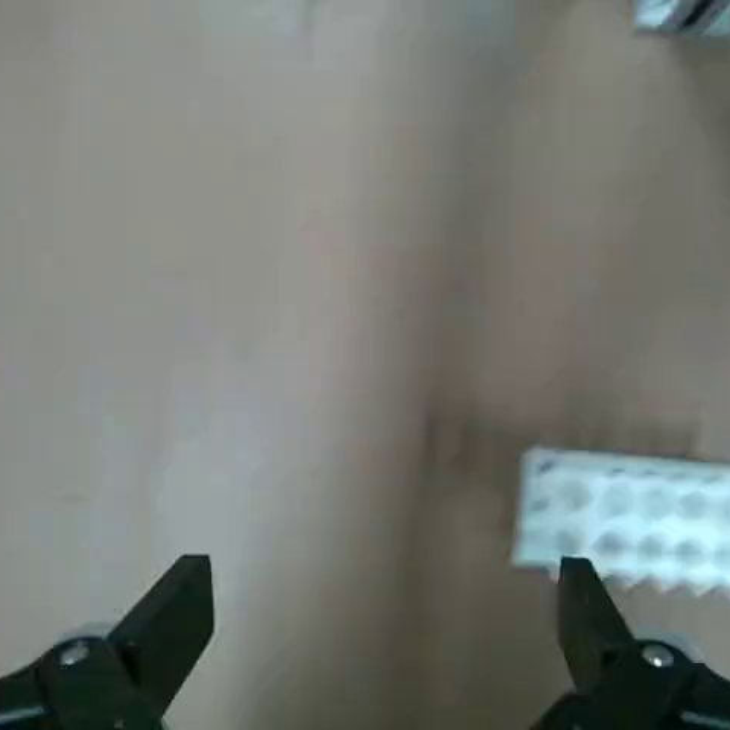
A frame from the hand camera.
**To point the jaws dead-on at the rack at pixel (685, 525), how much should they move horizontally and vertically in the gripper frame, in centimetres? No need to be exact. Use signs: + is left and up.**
[-20, -10]

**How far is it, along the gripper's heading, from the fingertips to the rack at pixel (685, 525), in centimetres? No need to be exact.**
28

